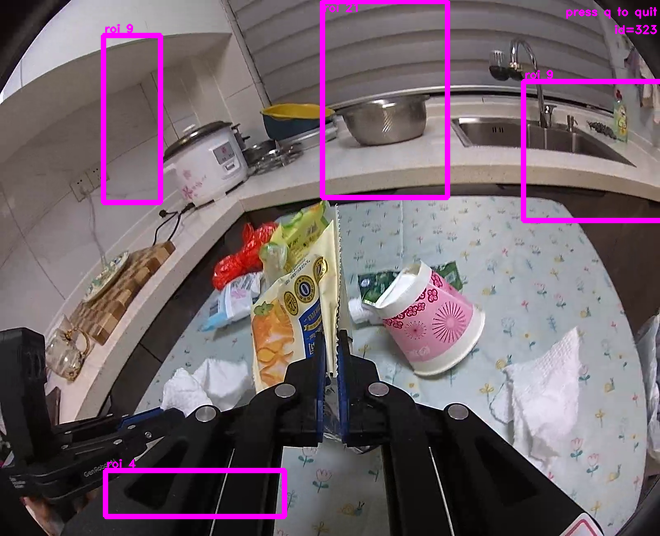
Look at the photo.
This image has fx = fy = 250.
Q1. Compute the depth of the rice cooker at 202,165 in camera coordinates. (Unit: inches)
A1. 24.0 in

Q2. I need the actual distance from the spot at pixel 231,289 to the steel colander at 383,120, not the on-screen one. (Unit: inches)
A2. 21.1 in

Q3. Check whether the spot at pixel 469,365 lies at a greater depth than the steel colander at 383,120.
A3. no

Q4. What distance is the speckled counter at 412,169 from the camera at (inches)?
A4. 17.5 in

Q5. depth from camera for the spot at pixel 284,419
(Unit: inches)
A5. 2.8 in

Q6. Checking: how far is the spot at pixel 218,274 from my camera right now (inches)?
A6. 16.9 in

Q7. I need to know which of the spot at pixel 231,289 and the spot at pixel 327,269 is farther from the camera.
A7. the spot at pixel 231,289

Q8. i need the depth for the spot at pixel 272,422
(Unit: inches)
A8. 2.6 in

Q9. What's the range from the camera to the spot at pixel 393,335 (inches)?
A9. 8.6 in

